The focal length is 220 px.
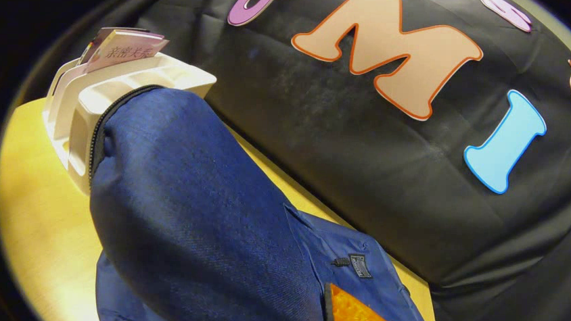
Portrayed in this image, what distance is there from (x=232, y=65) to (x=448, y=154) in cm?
64.0

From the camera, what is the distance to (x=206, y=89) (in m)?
0.346

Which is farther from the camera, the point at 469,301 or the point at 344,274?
the point at 469,301

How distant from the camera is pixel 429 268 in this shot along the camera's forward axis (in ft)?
1.566

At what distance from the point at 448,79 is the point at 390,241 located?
0.515 m

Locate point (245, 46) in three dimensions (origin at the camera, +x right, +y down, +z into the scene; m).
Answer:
(-0.130, -0.377, 0.548)

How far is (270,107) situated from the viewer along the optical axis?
1.873 feet

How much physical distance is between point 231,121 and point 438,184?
60.4cm

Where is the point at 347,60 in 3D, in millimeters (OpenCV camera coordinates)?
(131, -276, 456)

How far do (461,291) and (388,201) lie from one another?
0.472 metres

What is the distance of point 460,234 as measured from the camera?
422 mm

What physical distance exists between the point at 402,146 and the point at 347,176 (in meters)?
0.159

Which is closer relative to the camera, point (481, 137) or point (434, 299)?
point (481, 137)

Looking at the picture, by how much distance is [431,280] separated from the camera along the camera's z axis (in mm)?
481

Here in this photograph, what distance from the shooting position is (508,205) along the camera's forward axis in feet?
1.136

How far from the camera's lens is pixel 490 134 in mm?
353

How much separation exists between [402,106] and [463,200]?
313 mm

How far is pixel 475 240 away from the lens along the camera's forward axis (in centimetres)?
40.2

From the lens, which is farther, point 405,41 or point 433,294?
point 433,294

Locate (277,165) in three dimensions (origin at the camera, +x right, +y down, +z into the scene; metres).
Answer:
(-0.024, 0.014, 0.614)

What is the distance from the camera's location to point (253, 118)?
0.605m
